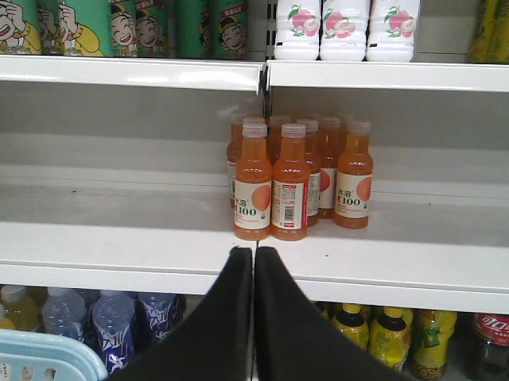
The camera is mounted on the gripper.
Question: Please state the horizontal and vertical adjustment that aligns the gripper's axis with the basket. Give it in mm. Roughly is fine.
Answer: 165 mm left and 172 mm down, roughly.

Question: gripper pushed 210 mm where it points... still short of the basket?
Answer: No

